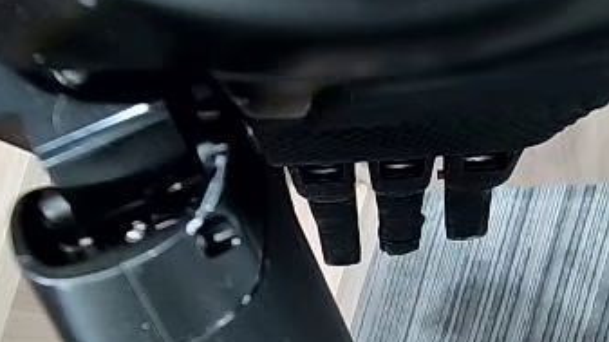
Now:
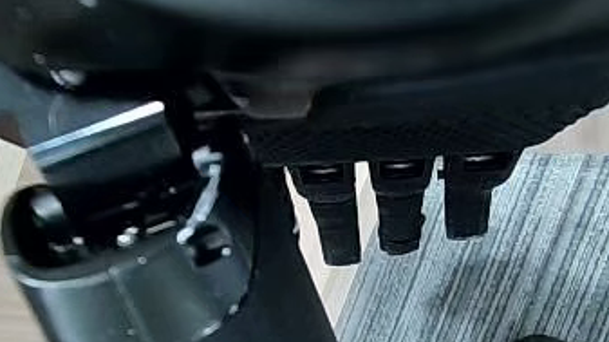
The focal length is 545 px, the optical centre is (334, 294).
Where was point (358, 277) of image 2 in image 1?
[357, 319]
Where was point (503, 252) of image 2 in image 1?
[497, 284]
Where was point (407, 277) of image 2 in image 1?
[406, 315]
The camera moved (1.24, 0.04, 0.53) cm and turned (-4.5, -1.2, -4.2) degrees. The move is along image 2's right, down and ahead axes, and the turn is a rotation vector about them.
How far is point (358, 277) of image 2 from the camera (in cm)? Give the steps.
In image 1: (357, 319)
Lens distortion: small
Without the rotation = (357, 319) rotated by (4.5, 1.2, 4.2) degrees = (368, 278)
Disparity in x = 368 − 358 = 10 px
Pixels from centre = 368 − 334 = 34 px
Depth = (focal length × move right − pixels from centre × move ahead) ÷ disparity = (545 × 1.24 − 34 × 0.53) ÷ 10 = (675.8 − 18.02) ÷ 10 = 657.78 ÷ 10 = 65.8 cm
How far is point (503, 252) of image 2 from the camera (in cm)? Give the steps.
In image 1: (497, 284)
Lens distortion: small
Without the rotation = (497, 284) rotated by (4.5, 1.2, 4.2) degrees = (512, 253)
Disparity in x = 512 − 503 = 9 px, too small to triangulate
Estimated depth ≈ 60.4 cm
